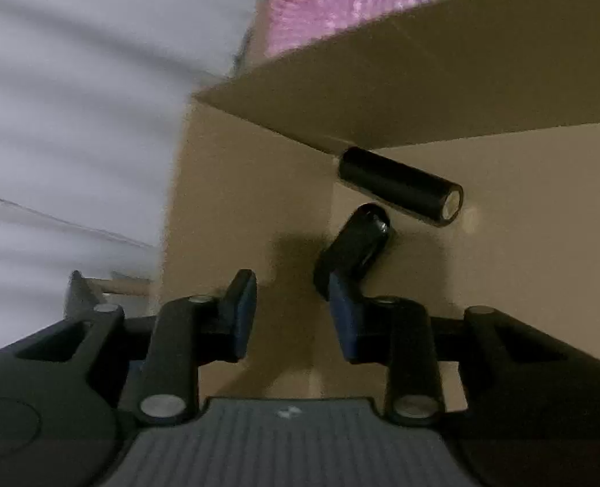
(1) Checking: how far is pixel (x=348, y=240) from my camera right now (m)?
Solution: Approximately 0.250 m.
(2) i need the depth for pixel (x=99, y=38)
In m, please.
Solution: Approximately 0.929 m.
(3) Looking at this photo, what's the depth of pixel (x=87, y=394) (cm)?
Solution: Approximately 5.9 cm.
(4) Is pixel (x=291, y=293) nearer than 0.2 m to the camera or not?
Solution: No.
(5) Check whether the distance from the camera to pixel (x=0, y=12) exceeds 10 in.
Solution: Yes.
